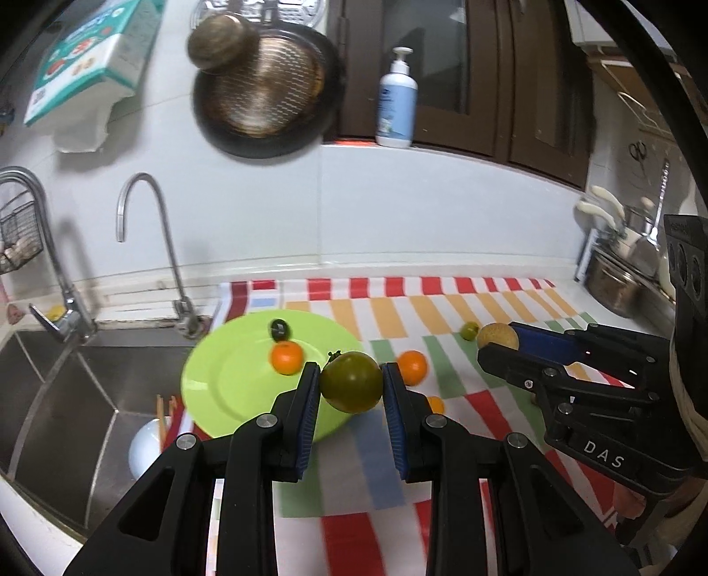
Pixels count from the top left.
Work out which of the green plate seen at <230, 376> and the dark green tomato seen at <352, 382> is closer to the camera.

the dark green tomato

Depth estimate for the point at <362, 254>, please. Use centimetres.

roughly 47.7 cm

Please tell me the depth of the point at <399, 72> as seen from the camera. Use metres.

roughly 0.321 m

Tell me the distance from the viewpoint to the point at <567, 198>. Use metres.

roughly 0.470 m

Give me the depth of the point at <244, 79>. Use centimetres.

roughly 25.1 cm

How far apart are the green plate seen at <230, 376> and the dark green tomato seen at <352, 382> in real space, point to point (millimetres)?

roughly 238 mm

